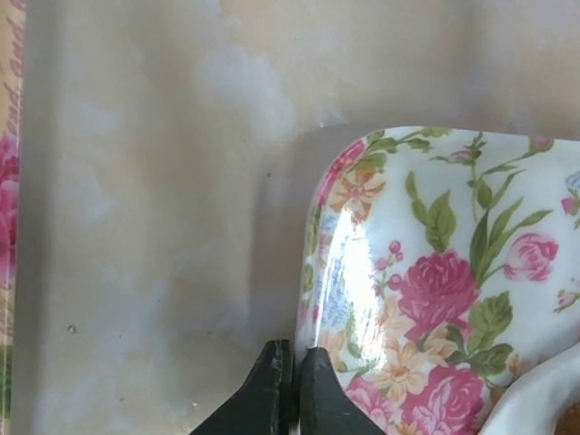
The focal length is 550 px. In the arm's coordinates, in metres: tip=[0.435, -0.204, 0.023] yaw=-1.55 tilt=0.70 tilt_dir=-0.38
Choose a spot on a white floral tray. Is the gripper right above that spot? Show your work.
White floral tray: pixel (500, 244)
Going straight down, the gripper lands at: (290, 357)
Error right in the picture ~ 0.065 m
Error up in the picture ~ 0.030 m
Picture right, in the arm's axes = (cos(yaw), sin(yaw)) = (cos(-1.55), sin(-1.55)) = (0.021, -1.000)
Picture up, in the arm's axes = (-sin(yaw), cos(yaw)) = (1.000, 0.021)
Move = error right * picture right + error up * picture up = 0.065 * (0.021, -1.000) + 0.030 * (1.000, 0.021) = (0.031, -0.064) m
Goal = tip + move = (0.435, -0.204) + (0.031, -0.064) = (0.466, -0.268) m
Length of the move = sqrt(0.031**2 + (-0.064)**2) = 0.071 m
Lined up (within 0.02 m)? 0.071 >= 0.02, so no
